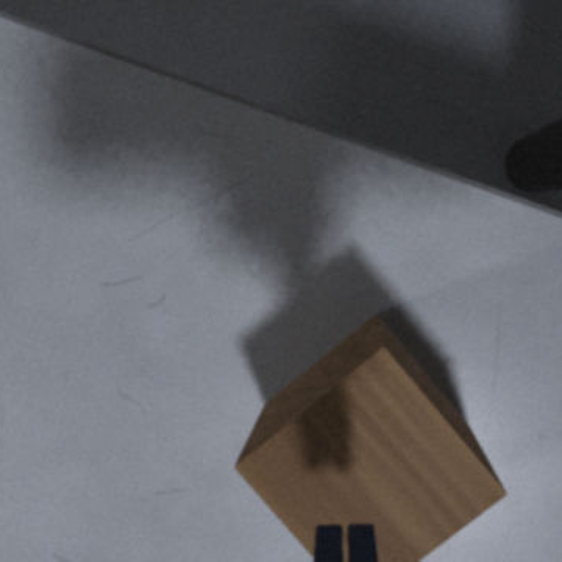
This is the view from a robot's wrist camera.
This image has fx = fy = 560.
Input: Exercise: find the lateral displacement from the fingertips to the cube. (Unit: m)
Output: 0.006 right
Input: Relative move from jaws to pixel (130, 216) in m?
Output: 0.067 left / 0.066 up / 0.078 forward
Input: Tell me how much farther the gripper must advance to line up with the cube. (Unit: m) Just the number.
Output: 0.027
